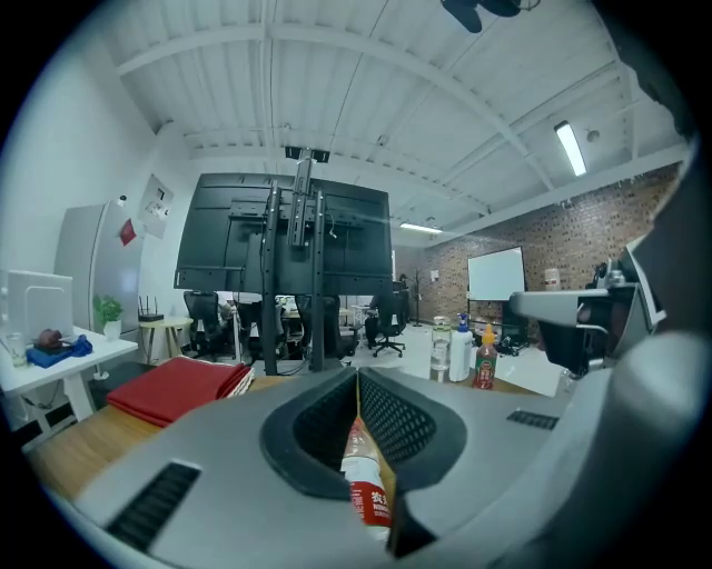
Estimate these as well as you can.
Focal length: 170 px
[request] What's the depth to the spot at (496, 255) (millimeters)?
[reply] ~2788 millimeters.
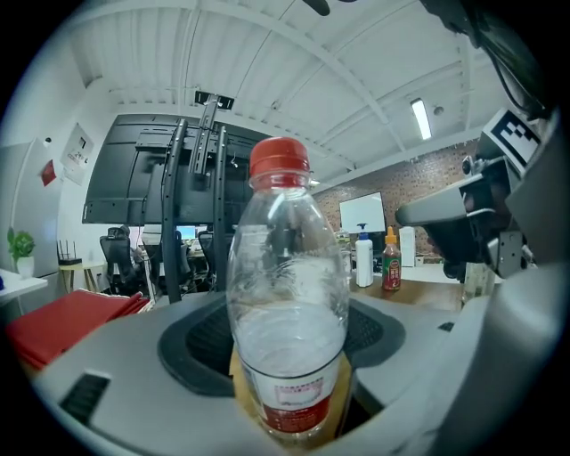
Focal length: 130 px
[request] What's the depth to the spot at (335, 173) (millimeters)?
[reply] ~4658 millimeters.
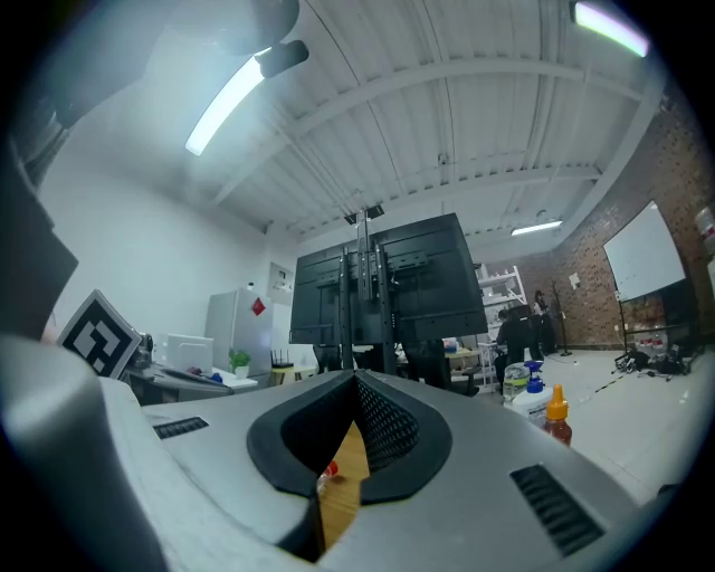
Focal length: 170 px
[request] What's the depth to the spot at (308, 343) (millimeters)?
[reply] ~1122 millimeters.
